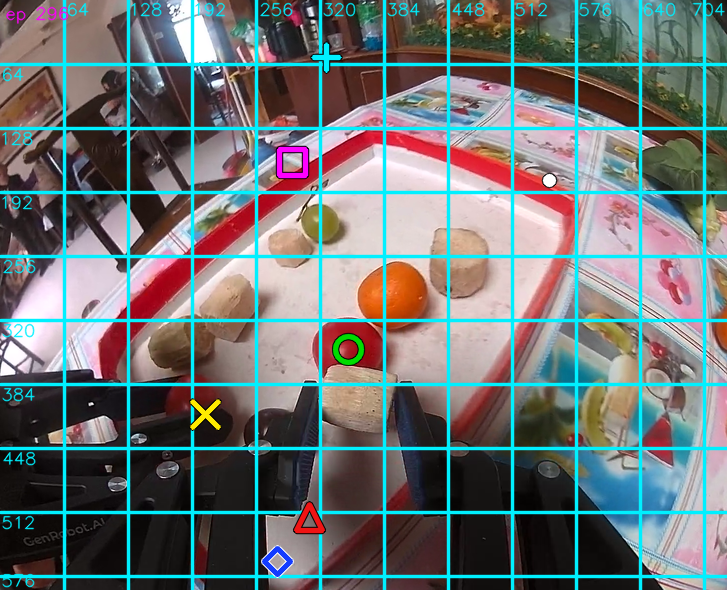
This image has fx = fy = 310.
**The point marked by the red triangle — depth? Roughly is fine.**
11 cm

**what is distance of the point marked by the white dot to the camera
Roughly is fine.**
23 cm

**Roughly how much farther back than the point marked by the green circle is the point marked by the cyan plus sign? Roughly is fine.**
96 cm

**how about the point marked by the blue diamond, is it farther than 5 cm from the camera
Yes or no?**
Yes

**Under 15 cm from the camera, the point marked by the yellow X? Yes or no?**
Yes

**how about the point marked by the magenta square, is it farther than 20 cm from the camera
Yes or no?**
Yes

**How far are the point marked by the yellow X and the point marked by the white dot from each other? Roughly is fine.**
31 cm

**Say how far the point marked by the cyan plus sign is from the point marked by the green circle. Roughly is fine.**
147 cm

